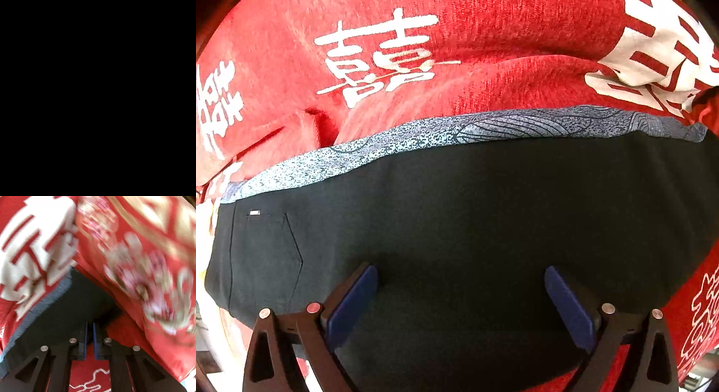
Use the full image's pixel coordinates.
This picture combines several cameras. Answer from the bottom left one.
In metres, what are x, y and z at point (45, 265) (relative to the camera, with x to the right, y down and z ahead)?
(-0.135, -0.078, 0.207)

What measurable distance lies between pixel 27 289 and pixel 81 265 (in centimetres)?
18.0

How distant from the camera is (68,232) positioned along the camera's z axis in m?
0.180

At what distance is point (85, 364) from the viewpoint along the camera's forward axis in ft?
0.424

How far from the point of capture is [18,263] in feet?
0.510

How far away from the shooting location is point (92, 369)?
124mm

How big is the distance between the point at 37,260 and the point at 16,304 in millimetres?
182

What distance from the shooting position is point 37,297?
234 millimetres

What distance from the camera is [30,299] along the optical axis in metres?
0.241

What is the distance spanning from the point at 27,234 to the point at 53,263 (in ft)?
0.374

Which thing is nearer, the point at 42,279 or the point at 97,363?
the point at 97,363

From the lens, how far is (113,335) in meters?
0.140

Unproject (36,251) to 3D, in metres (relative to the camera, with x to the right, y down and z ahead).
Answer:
(-0.143, -0.104, 0.168)

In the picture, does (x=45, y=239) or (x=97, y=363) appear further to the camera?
(x=45, y=239)

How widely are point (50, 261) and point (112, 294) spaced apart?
0.178 meters

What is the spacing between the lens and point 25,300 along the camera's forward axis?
239 millimetres

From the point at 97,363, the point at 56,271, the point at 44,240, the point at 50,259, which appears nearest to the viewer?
the point at 97,363

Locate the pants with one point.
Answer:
[69,313]
